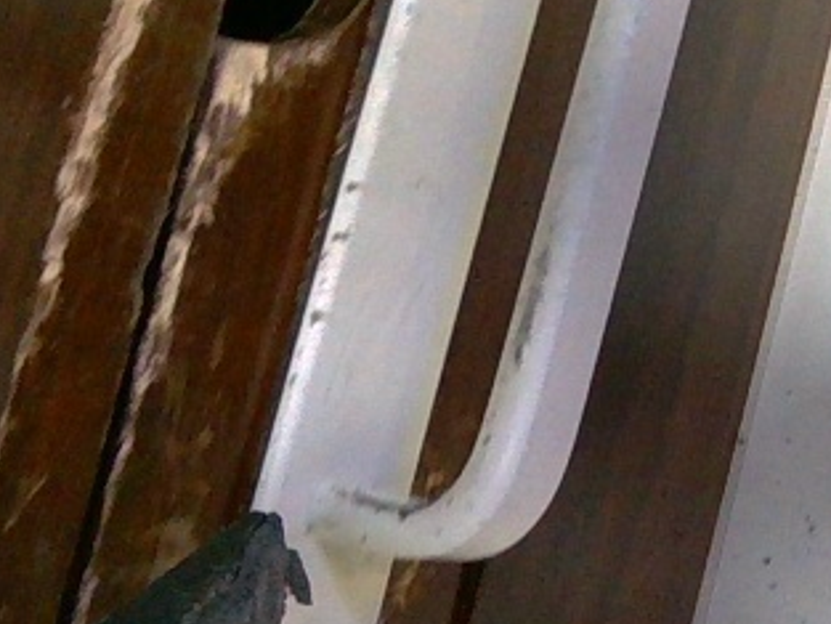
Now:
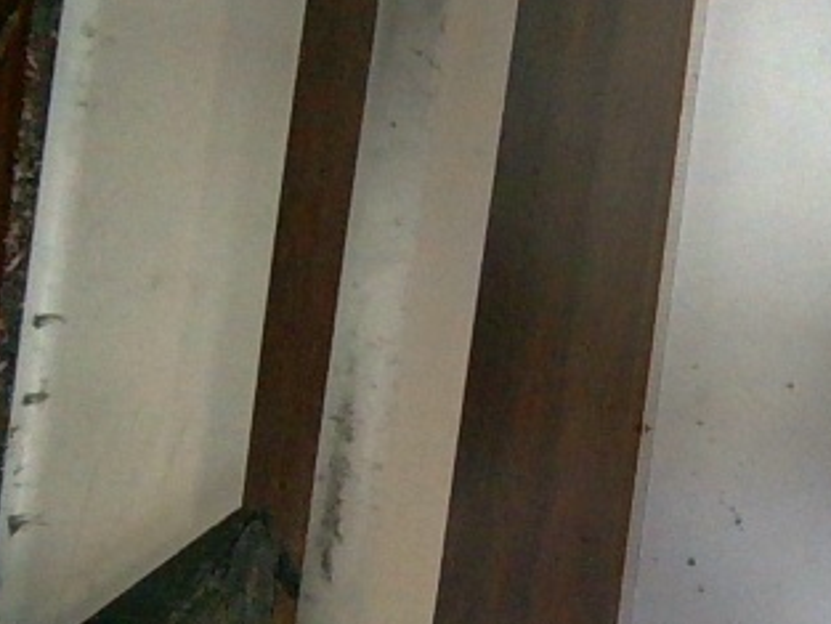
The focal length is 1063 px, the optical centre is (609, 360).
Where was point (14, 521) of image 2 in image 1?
[315, 315]
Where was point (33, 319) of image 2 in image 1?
[347, 185]
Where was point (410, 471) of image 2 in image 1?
[577, 307]
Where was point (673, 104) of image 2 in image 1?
[793, 167]
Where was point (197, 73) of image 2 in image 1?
[466, 50]
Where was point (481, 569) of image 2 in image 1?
[593, 499]
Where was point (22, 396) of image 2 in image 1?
[333, 234]
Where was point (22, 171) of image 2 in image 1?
[355, 92]
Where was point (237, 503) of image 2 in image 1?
[442, 354]
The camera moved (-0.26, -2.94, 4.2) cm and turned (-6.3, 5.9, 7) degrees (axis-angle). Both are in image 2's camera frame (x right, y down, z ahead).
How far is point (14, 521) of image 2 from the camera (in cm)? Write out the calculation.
Same point in image 1: (315, 315)
Lens distortion: small
Without the rotation = (315, 315) rotated by (6.3, -5.9, -7) degrees = (179, 238)
Shift in y = 238 - 521 = -283 px
Pixels from centre = 238 - 360 = -122 px
Depth = (focal length * move down - pixels from centre * move ahead) / shift = (1063 * (-2.94) - (-122) * 4.2) / (-283) = (-3125.22 - (-512.4)) / (-283) = -2612.82 / (-283) = 9.2 cm
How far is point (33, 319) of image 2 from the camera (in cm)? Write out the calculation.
Same point in image 1: (347, 185)
Lens distortion: small
Without the rotation = (347, 185) rotated by (6.3, -5.9, -7) degrees = (192, 97)
Shift in y = 97 - 319 = -222 px
Pixels from centre = 97 - 360 = -263 px
Depth = (focal length * move down - pixels from centre * move ahead) / shift = (1063 * (-2.94) - (-263) * 4.2) / (-222) = (-3125.22 - (-1104.6)) / (-222) = -2020.62 / (-222) = 9.1 cm
